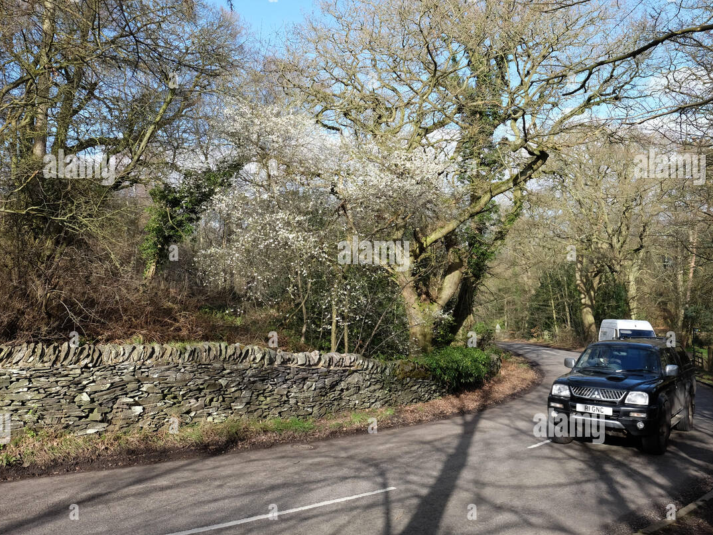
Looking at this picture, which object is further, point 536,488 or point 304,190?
point 304,190

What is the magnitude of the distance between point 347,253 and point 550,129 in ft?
24.5

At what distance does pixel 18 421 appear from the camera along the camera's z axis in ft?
27.2

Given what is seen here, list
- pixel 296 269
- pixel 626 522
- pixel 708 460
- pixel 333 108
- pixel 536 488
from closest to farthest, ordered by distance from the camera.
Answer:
pixel 626 522, pixel 536 488, pixel 708 460, pixel 296 269, pixel 333 108

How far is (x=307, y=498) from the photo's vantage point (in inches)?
245

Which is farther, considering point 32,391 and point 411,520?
point 32,391

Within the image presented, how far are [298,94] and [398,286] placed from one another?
738 cm

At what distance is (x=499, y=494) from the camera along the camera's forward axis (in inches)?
250

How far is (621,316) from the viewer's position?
110 ft

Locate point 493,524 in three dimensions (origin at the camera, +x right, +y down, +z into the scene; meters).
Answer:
(1.52, 2.84, 5.27)

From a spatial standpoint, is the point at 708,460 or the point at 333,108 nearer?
the point at 708,460

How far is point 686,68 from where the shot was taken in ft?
28.1

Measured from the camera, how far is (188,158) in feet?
55.0

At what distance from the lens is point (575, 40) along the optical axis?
1509cm

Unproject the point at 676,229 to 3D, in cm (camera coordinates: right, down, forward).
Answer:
(1112, -132, 1676)

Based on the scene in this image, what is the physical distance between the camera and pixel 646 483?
6705 millimetres

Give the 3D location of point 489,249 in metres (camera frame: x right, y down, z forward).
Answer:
(5.40, -0.71, 19.80)

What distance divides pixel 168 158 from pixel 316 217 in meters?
6.53

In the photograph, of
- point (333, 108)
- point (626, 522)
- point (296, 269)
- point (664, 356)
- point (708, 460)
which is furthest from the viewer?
point (333, 108)

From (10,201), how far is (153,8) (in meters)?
5.21

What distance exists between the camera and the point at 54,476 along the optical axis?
729 centimetres

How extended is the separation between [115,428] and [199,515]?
13.1 feet

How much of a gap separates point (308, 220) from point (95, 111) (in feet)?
21.9
